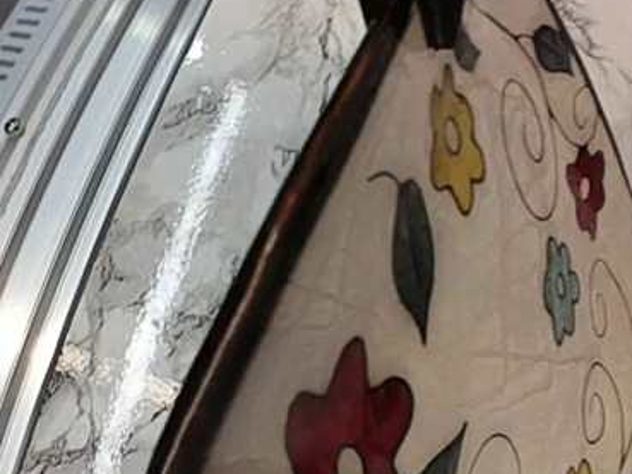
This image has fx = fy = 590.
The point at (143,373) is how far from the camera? 25.2 cm
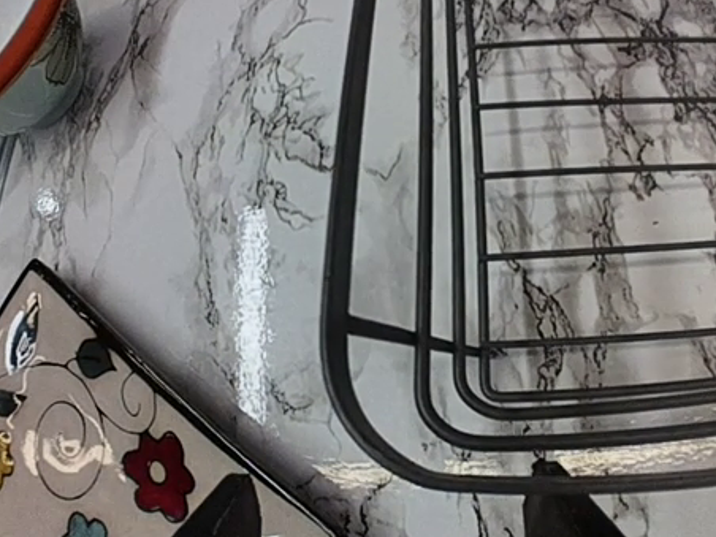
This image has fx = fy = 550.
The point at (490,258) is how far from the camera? 20.1 cm
